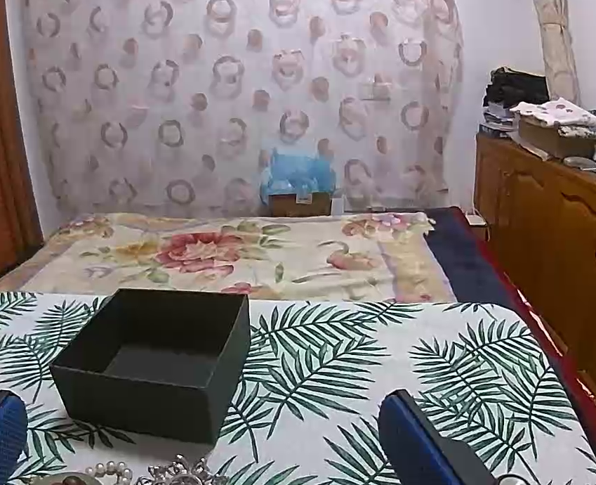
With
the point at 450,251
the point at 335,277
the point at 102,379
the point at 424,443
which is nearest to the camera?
the point at 424,443

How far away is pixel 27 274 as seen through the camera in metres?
1.05

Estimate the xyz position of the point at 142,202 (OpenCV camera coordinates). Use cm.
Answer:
(-83.9, -22.5, 225.3)

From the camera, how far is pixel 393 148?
2181mm

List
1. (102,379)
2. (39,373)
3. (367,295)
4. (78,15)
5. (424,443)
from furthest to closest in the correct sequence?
1. (78,15)
2. (367,295)
3. (39,373)
4. (102,379)
5. (424,443)

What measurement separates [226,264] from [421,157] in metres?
1.39

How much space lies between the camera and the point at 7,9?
5.844 ft

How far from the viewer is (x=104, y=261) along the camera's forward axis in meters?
1.23

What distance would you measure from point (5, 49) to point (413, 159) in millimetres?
2240

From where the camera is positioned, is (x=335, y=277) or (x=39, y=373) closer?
(x=39, y=373)

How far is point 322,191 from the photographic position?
2.13 metres

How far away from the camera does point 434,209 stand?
160.2 centimetres

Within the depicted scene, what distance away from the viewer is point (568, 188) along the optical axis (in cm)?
138.8

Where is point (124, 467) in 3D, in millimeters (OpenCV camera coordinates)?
(-113, 155, 249)

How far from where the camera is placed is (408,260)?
1.25 metres

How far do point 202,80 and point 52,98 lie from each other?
84.7cm

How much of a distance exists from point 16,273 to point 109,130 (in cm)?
125.4

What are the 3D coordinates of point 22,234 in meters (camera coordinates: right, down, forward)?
(-0.958, -0.043, 1.302)

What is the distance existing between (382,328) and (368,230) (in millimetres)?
1048

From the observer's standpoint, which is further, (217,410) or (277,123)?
(277,123)

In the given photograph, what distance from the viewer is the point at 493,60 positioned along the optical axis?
6.658 feet

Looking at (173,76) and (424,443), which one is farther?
(173,76)

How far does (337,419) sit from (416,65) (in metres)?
2.10
